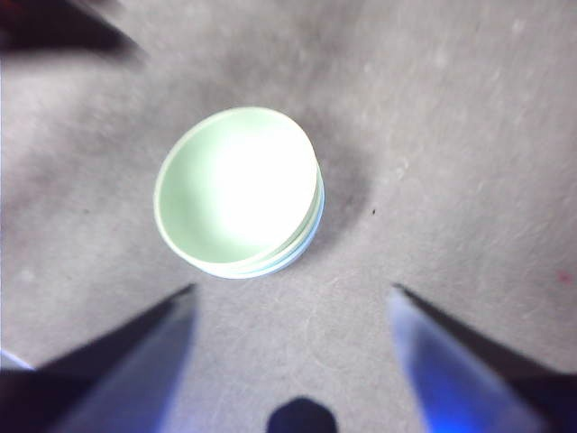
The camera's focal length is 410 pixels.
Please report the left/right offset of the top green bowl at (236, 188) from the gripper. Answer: 2.2 inches to the left
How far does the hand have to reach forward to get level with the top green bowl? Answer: 10.0 inches
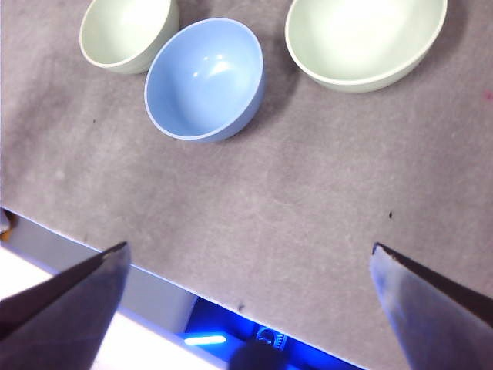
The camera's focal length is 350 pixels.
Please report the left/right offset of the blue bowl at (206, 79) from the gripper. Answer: 2.2 inches to the left
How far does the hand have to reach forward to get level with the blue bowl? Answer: 12.5 inches
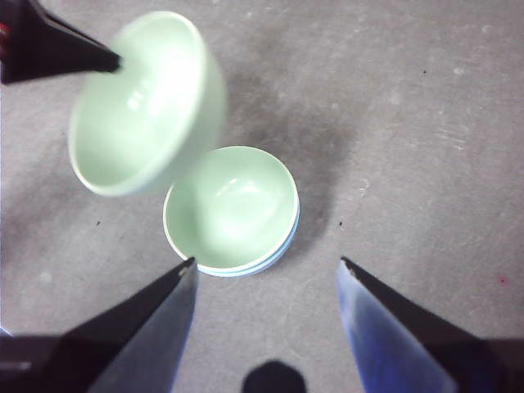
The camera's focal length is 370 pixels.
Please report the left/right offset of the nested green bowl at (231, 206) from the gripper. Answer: 1.7 inches to the left
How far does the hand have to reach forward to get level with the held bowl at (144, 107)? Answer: 9.0 inches
